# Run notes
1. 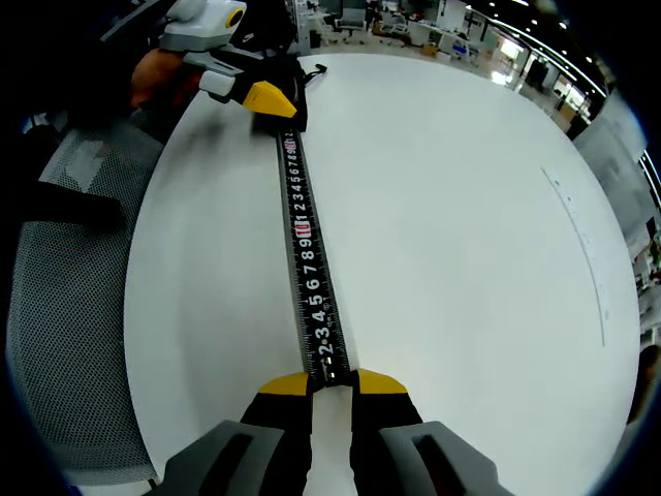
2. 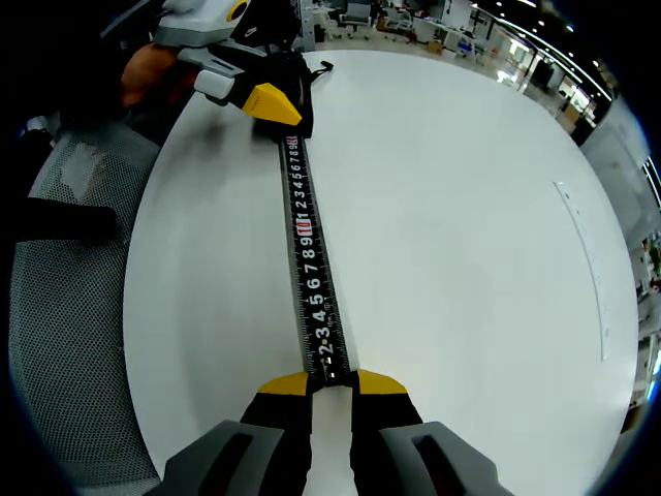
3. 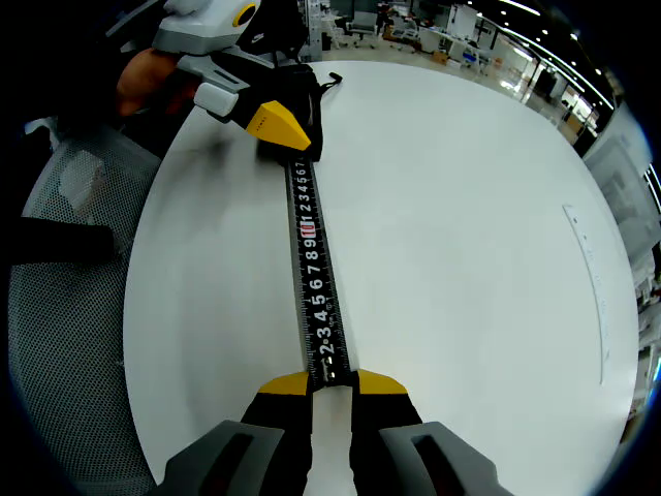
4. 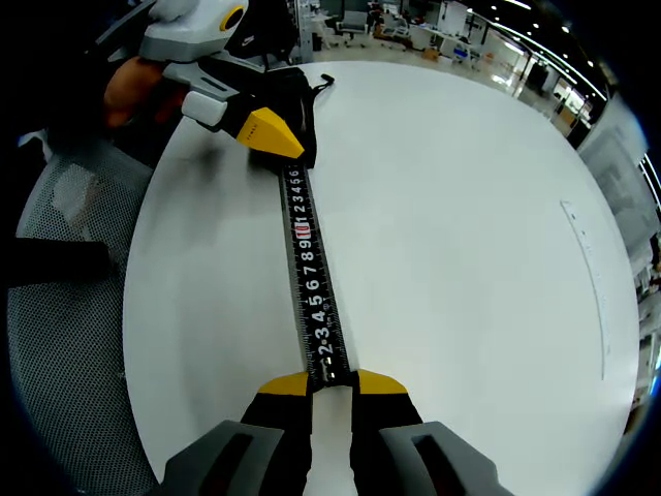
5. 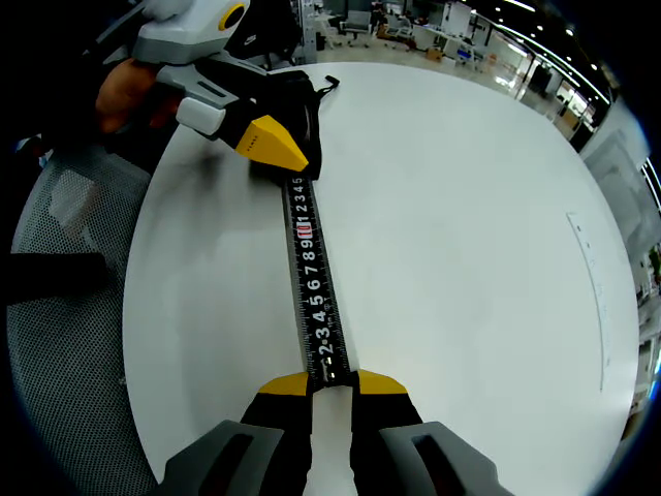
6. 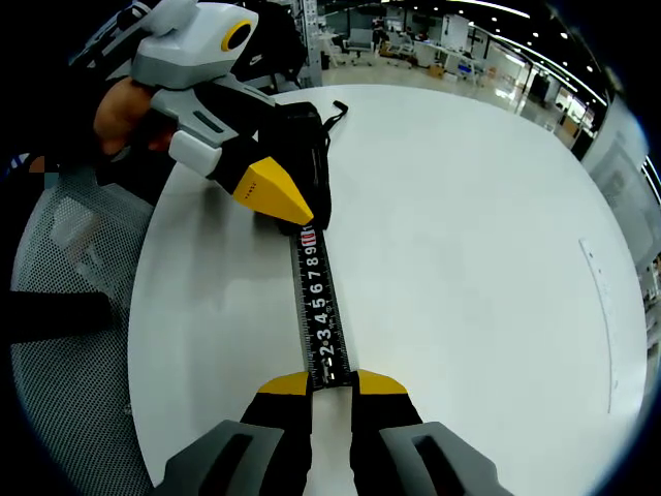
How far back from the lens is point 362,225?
6.6 inches
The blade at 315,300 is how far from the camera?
5.1 inches
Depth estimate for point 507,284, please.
5.5 inches
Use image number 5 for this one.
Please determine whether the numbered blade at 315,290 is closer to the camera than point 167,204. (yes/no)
yes
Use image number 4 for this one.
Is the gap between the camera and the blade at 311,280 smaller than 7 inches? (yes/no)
yes
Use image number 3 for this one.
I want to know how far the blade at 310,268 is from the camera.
5.0 inches
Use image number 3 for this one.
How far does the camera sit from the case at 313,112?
6.1 inches
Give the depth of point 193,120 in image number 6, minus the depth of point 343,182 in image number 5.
-3.1 inches
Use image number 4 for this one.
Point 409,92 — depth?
9.0 inches
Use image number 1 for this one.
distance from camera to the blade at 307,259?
5.0 inches
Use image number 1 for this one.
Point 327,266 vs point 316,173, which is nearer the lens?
point 327,266
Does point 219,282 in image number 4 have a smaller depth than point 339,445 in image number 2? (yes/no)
no
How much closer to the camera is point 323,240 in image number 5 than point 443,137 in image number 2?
1.5 inches
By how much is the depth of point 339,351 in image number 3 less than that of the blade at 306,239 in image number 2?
0.9 inches
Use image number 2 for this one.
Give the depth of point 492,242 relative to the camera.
5.7 inches
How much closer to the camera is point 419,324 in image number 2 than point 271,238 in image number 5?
0.9 inches
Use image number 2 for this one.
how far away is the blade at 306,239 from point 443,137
7.1 inches
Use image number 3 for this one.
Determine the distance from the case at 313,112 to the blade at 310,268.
5.4 inches
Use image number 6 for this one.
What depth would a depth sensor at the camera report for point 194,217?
7.2 inches
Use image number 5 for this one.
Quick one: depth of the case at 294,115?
5.4 inches
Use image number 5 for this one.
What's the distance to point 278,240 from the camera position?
6.0 inches
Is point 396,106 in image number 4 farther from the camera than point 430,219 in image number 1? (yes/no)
yes
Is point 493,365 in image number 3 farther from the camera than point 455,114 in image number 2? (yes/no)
no
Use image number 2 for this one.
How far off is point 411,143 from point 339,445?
10.0 inches
